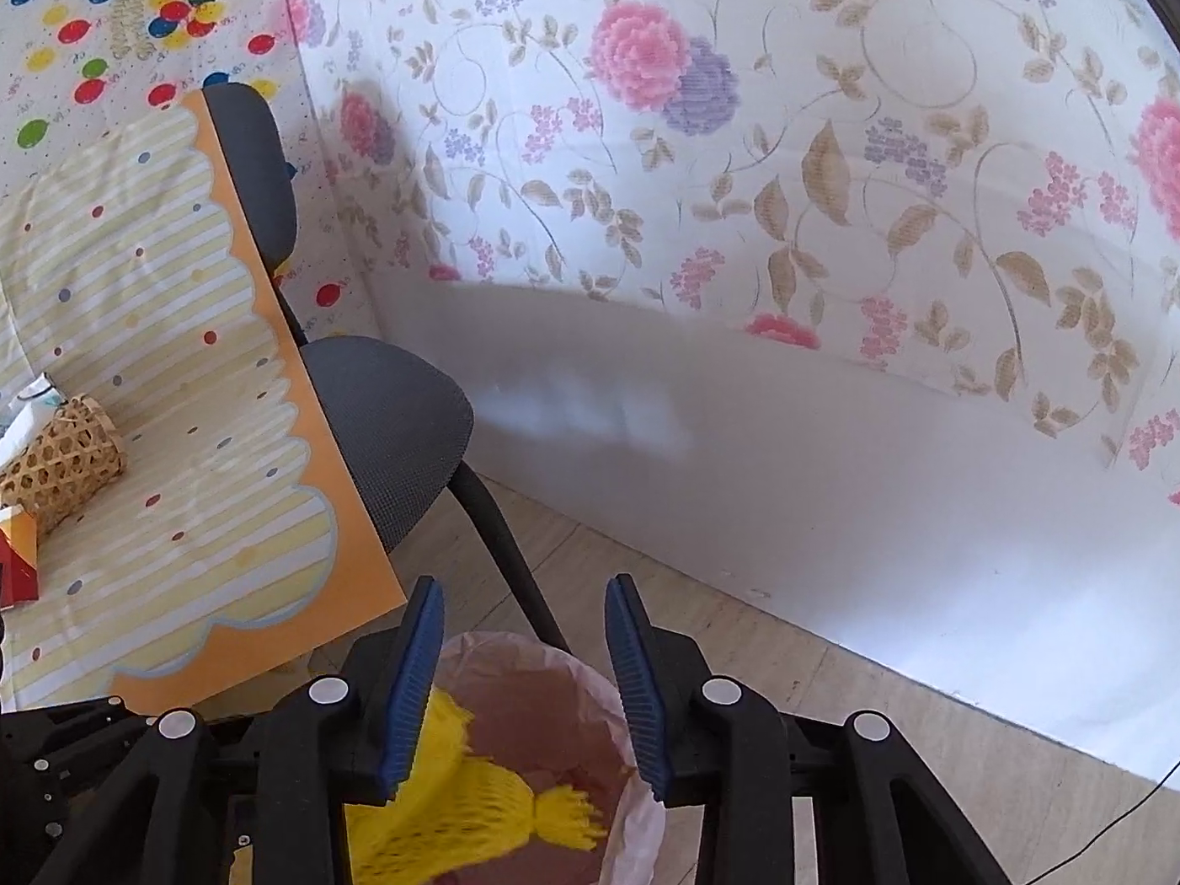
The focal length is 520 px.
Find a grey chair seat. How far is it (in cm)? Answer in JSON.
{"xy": [400, 423], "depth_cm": 32.3}
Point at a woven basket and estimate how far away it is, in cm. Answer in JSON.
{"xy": [77, 453], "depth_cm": 32.3}
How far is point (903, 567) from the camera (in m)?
0.455
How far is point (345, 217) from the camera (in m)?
0.824
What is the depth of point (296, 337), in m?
0.537
